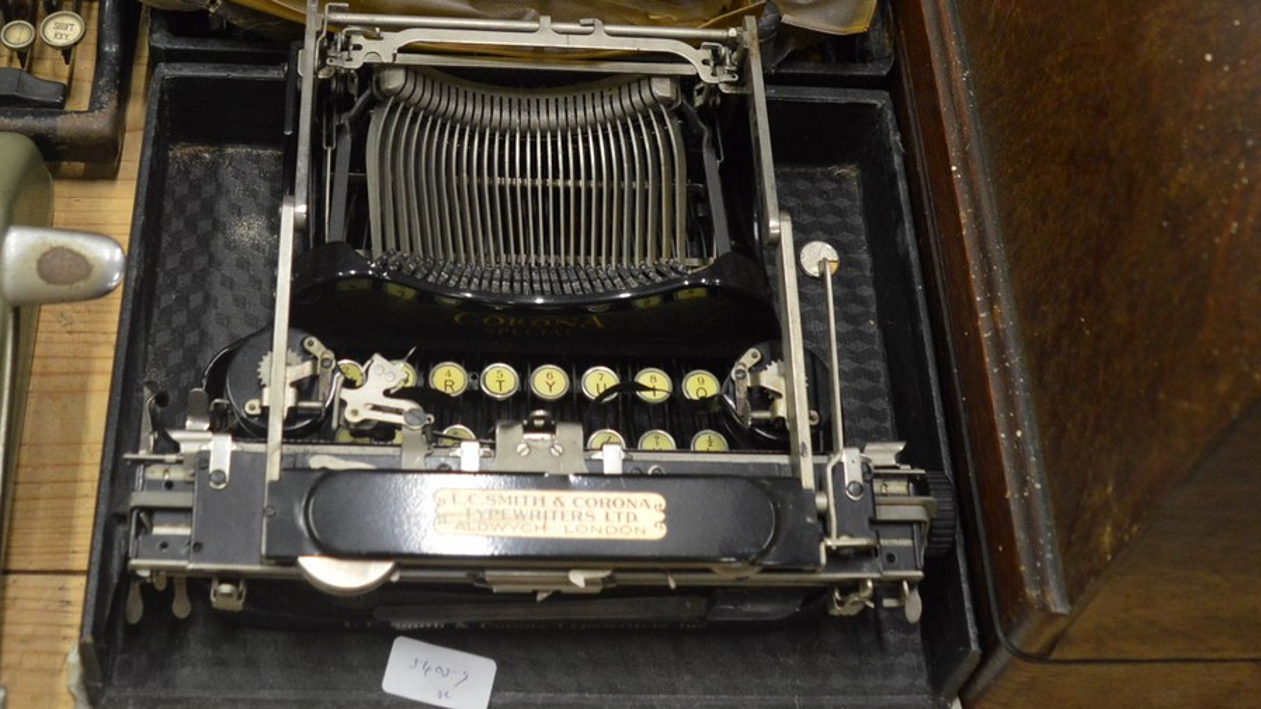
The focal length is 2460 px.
The distance from the black typewriter case at <532, 667> to the portable corona typewriter at <531, 354> is 109 mm.
The depth of the portable corona typewriter at <531, 354> is 884 mm.
By my estimate, the black typewriter case at <532, 667> is 852 mm from the camera.
From the lens, the surface at <721, 379> is about 881 mm away.
The distance from the camera to the surface at <385, 284> is 840 mm.
The z-distance from the camera to the surface at <427, 500> is 791 mm.
Looking through the camera, the surface at <312, 337> is about 856 mm away.
